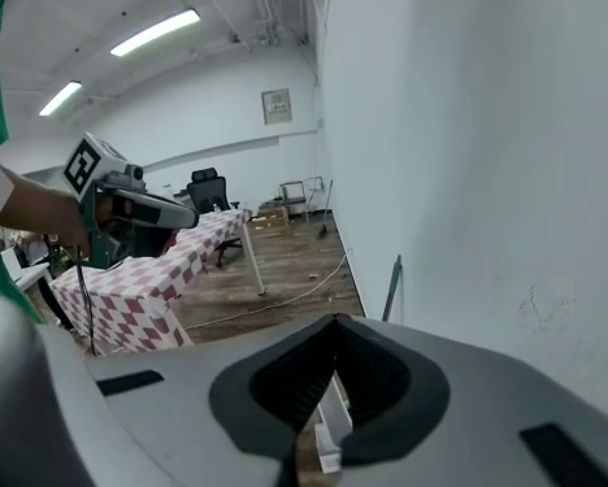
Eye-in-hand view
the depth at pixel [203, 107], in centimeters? 272.0
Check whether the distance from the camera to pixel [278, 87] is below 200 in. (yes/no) yes
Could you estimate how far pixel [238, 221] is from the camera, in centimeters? 131.3
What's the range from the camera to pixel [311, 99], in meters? 2.616
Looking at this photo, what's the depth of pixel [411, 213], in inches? 15.7
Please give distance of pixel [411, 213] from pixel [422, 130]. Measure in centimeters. 18.7
